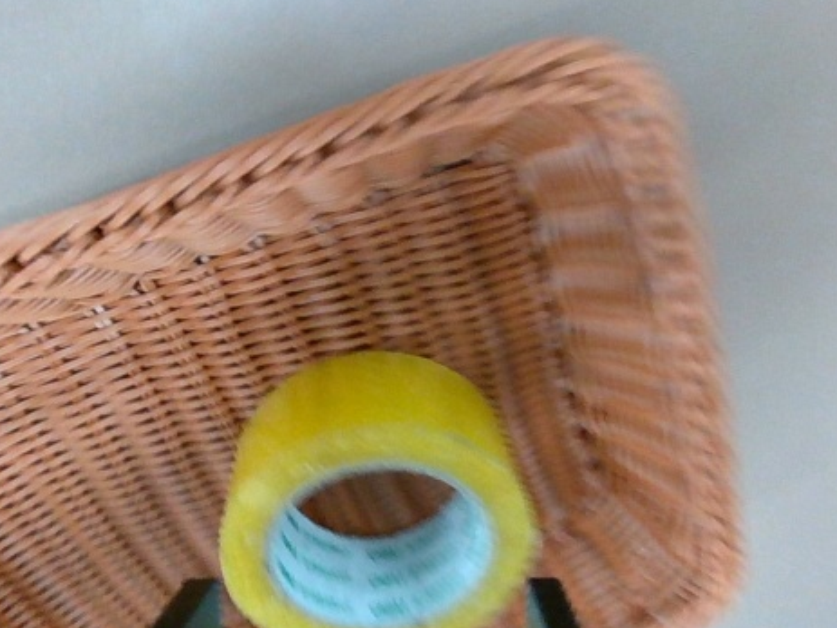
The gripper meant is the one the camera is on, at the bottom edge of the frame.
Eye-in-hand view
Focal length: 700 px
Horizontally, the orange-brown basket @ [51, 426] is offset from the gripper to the left.
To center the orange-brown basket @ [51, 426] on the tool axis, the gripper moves 5.0 in left and 0.9 in up.
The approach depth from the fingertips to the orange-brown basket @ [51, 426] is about 4.0 in.
